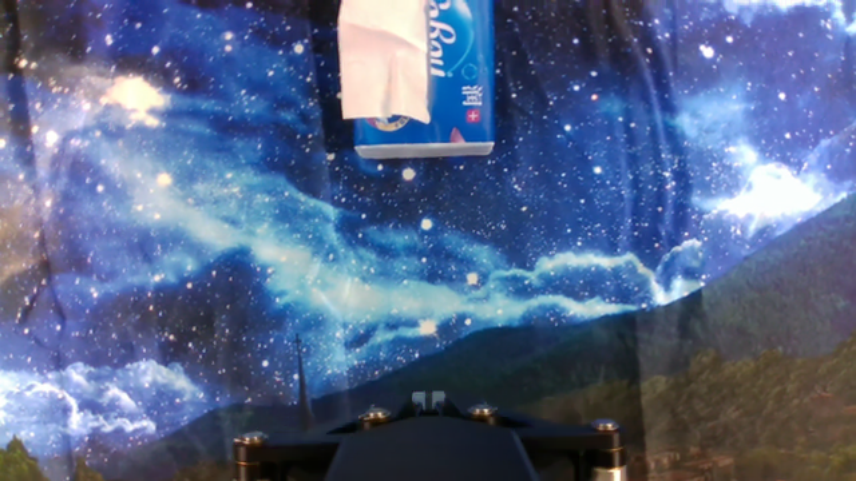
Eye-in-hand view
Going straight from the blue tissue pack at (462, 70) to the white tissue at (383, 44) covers 53 millimeters.
